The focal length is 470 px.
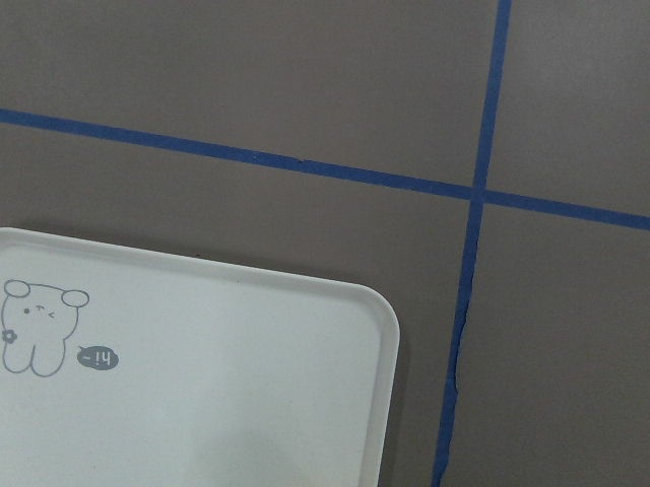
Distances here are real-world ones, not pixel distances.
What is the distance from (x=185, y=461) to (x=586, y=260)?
321 millimetres

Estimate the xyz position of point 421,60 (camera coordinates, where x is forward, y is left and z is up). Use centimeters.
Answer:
(35.6, -7.3, 14.0)

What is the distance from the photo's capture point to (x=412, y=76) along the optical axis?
35.5cm

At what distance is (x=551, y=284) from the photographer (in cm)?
34.5

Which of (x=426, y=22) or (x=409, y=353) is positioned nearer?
(x=409, y=353)

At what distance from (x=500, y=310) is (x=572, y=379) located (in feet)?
0.23

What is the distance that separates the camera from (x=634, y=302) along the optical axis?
0.35 m

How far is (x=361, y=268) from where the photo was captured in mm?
342

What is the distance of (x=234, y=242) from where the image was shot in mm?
340

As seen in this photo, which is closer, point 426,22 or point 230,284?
point 230,284

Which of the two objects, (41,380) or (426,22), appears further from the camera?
(426,22)

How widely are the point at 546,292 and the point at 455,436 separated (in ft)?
0.40

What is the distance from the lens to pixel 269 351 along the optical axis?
1.091 feet

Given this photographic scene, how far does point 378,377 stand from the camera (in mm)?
332

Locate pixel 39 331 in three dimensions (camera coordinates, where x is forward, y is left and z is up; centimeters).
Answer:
(32.9, 20.0, -5.9)

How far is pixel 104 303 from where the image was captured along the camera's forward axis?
1.089 feet

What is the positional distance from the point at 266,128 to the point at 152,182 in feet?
0.30

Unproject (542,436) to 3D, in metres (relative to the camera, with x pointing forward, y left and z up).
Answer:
(0.336, -0.155, -0.136)

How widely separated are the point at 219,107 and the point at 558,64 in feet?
0.85

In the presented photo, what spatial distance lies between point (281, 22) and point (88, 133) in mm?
164

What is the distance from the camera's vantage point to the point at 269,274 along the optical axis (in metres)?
0.33
